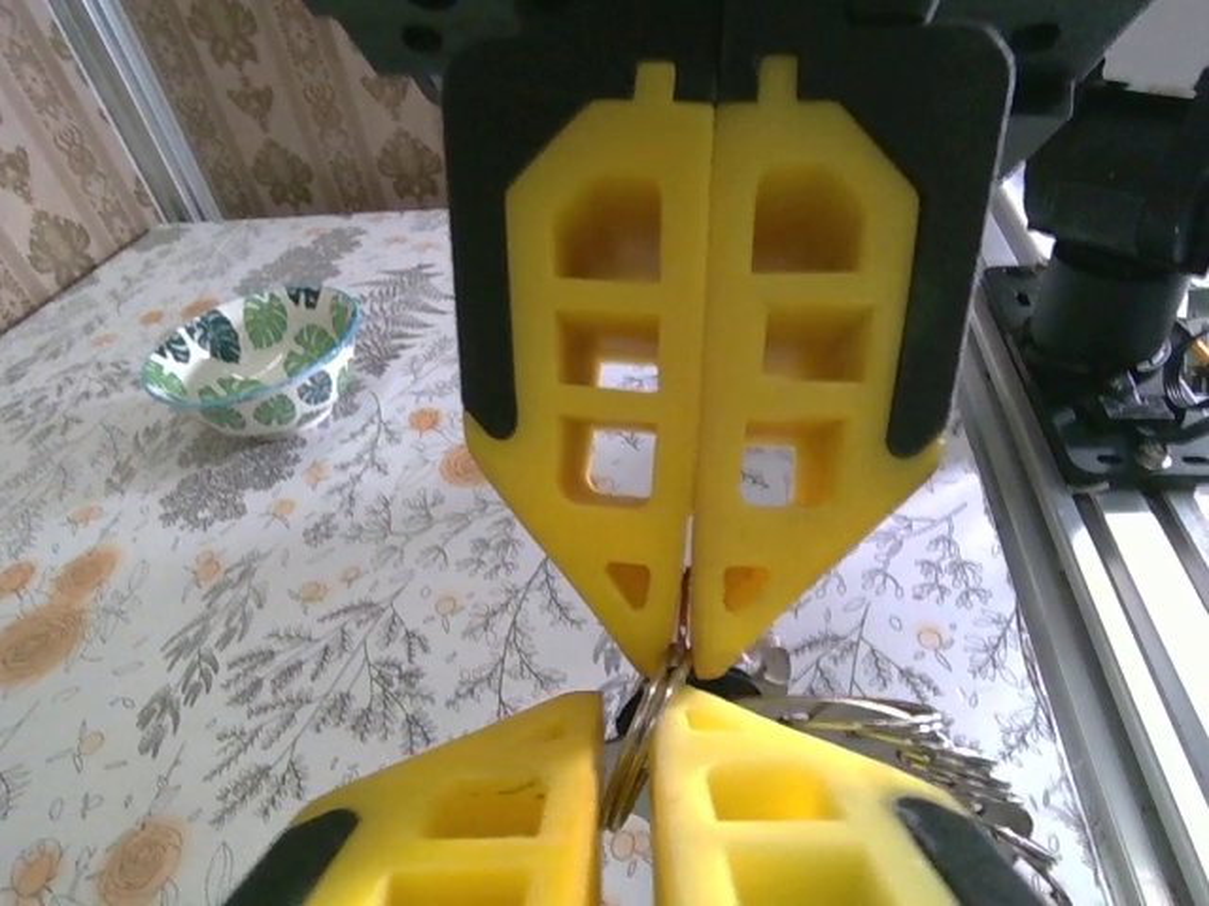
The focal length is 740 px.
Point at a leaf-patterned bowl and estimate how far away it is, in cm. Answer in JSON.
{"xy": [257, 367], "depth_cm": 46.6}
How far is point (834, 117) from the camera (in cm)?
6.7
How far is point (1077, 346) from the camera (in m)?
0.37
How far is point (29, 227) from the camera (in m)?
0.62
